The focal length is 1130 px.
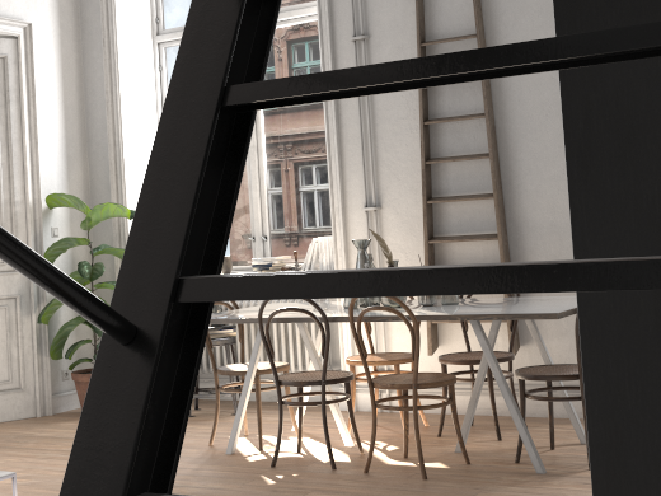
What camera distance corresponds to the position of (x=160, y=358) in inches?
47.3

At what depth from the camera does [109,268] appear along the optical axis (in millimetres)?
8744

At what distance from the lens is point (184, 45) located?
1.34 m

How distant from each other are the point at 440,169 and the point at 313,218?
137 cm

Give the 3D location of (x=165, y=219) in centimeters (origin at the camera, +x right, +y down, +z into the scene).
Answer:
(-18, -3, 123)

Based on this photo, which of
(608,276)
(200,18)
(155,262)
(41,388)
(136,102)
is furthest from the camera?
(136,102)

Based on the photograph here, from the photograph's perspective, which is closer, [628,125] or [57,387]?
[628,125]

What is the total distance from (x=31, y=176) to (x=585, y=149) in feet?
23.1

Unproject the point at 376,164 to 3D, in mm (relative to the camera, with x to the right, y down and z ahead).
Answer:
(310, -562, 7621)

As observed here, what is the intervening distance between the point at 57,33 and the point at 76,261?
1.78m

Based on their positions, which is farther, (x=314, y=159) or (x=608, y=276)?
(x=314, y=159)

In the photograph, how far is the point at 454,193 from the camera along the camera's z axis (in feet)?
24.2

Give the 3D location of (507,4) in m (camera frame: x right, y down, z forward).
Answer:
(1.12, -1.54, 7.14)

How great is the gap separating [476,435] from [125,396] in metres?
5.69

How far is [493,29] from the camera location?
719cm

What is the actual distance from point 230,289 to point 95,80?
7.90 m

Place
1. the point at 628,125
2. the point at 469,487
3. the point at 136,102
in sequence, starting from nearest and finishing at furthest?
1. the point at 628,125
2. the point at 469,487
3. the point at 136,102

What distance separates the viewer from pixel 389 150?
7571 mm

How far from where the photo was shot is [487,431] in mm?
6763

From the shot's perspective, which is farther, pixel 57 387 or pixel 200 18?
pixel 57 387

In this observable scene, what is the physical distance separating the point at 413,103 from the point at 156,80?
2529mm

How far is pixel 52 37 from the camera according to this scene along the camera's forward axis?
850cm

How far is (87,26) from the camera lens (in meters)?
8.77
